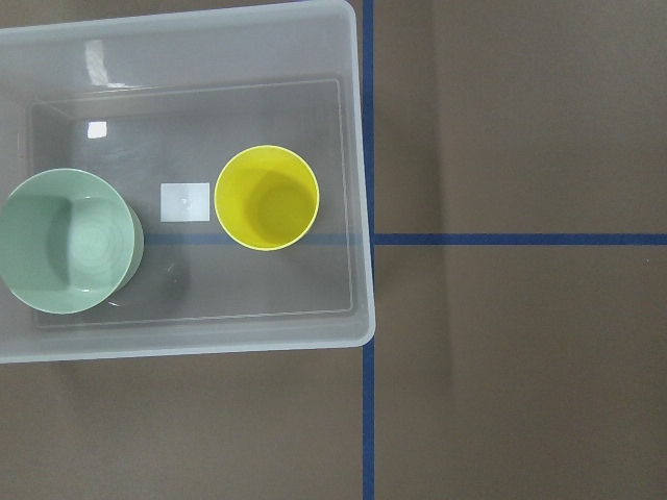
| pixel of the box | [360, 156] |
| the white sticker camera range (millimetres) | 437 |
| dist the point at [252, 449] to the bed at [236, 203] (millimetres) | Not in view. |
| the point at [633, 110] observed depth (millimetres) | 420 |
